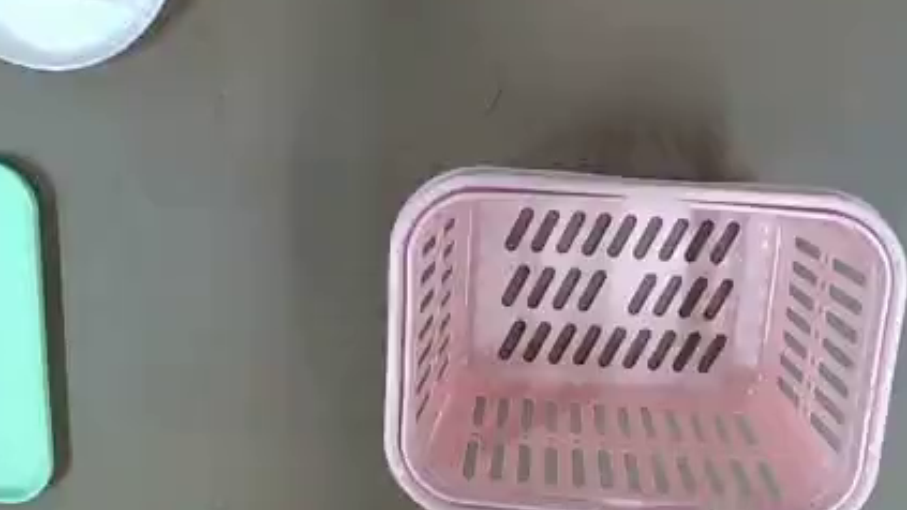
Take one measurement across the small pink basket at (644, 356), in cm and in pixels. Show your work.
Actual span ≈ 27.6 cm
Edges: (389, 338), (890, 373)
Apparent span = √((890 − 389)² + (373 − 338)²) = 502 px
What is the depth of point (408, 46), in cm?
57.1
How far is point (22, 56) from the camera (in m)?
0.57
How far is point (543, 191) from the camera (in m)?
0.44
